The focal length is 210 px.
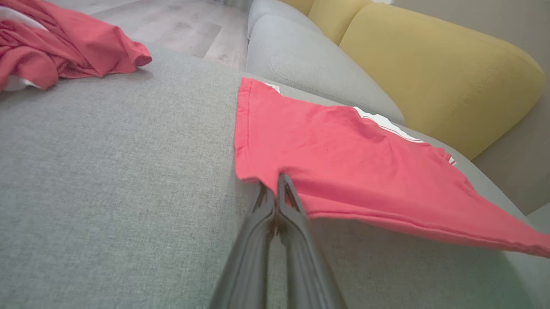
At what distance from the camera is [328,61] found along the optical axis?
2.641 feet

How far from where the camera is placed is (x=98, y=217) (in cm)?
14.3

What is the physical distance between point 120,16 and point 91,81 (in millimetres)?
1669

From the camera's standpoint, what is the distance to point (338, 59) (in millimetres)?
917

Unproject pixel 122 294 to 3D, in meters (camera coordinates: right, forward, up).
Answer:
(-0.094, 0.125, -0.081)

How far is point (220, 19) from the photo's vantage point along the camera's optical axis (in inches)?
86.73

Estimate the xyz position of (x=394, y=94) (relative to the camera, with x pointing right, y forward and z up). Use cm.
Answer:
(51.2, 88.8, 29.8)

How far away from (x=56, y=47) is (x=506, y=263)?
626mm

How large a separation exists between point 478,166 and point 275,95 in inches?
36.39

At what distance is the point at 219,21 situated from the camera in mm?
2137

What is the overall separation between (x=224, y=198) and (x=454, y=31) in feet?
3.36

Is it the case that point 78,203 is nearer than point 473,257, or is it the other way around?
point 78,203

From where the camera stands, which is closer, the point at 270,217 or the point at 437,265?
the point at 270,217

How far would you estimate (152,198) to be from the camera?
0.16 metres

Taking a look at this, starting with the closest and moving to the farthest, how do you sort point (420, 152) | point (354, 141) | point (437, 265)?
point (437, 265), point (354, 141), point (420, 152)

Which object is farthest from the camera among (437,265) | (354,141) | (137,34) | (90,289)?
(137,34)

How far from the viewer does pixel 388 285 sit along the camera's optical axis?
193 mm

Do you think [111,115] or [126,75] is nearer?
[111,115]

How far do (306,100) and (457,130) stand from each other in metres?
0.63

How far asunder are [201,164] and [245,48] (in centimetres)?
186.5

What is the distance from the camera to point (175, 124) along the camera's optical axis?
0.731 ft

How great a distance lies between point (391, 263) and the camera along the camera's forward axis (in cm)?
20.8

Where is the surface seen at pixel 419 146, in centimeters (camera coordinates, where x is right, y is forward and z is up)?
(28.3, 40.7, 3.5)
